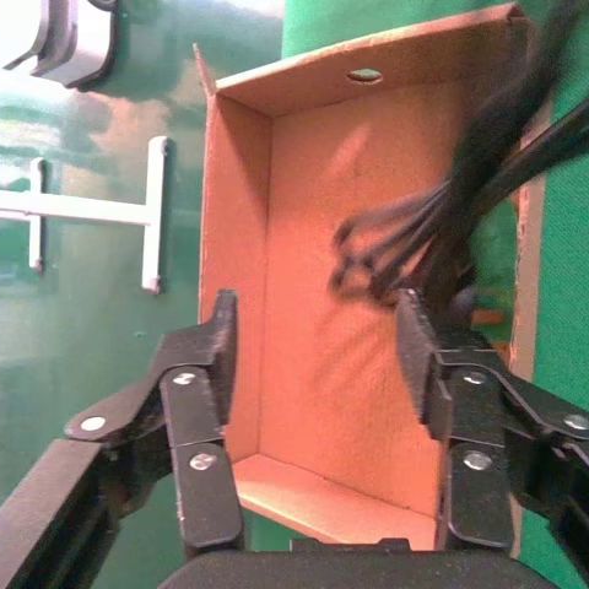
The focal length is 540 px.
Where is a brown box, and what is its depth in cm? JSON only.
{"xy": [329, 138], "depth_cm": 31.5}
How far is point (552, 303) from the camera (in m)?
0.250
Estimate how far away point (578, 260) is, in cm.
24.2
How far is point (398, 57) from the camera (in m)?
0.246
